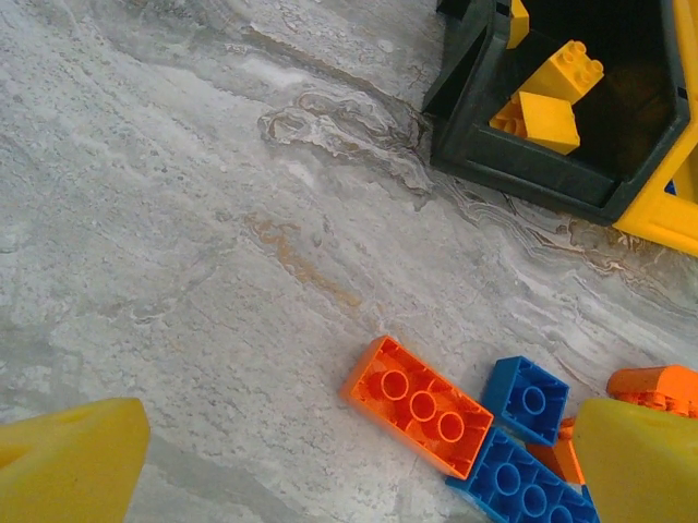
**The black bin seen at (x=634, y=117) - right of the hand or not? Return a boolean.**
true

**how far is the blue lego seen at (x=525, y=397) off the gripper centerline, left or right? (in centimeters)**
8.3 centimeters to the right

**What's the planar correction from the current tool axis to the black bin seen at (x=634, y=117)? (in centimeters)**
15.8 centimeters to the right, 4.2 centimeters up

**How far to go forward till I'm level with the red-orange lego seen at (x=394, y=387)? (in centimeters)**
8.1 centimeters

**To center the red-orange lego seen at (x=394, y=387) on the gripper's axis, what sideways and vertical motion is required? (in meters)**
0.016 meters to the right, 0.062 meters down

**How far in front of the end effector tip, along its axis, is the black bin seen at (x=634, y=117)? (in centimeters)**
19.0 centimeters

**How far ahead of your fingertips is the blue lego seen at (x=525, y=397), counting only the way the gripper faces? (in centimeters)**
9.6 centimeters

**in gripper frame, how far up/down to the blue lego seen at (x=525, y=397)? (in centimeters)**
8.2 centimeters down

